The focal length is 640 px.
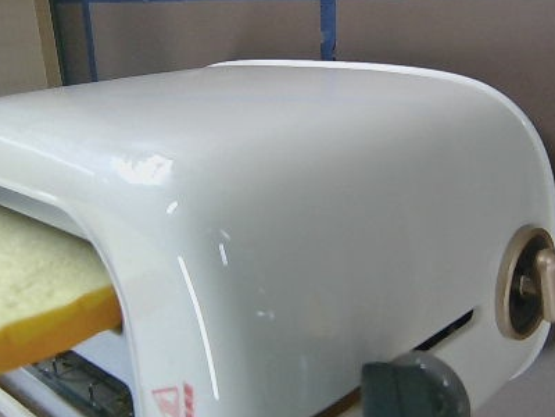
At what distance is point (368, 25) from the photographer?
0.290m

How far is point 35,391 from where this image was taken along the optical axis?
0.245 m

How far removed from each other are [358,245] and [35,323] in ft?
0.290

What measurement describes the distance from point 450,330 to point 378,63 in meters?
0.143

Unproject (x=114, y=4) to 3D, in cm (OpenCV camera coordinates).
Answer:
(-11.1, -13.9, 44.6)

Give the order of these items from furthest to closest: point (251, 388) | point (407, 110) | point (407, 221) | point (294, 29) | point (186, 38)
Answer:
point (186, 38) → point (294, 29) → point (407, 110) → point (407, 221) → point (251, 388)

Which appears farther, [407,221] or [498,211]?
[498,211]

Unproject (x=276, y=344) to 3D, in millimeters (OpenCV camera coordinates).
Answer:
(0, 32, 155)

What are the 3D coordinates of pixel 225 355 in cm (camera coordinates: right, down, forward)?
(-1.2, 3.4, 15.2)

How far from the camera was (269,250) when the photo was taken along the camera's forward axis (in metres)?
0.156

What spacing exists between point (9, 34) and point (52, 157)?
1.397 ft

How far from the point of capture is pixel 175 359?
0.161 m

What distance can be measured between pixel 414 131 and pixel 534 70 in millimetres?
76

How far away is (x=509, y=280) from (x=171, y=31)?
0.920 ft

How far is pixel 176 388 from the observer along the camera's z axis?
6.43 inches

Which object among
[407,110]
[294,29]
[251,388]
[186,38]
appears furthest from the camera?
[186,38]

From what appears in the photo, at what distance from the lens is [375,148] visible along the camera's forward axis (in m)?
0.184

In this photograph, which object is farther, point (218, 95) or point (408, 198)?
point (218, 95)

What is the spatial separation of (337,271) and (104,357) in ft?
0.257

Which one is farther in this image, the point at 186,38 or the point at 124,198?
the point at 186,38

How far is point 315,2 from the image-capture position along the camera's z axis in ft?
1.018

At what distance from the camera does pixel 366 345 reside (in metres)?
0.170

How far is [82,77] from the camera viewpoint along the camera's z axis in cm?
50.8
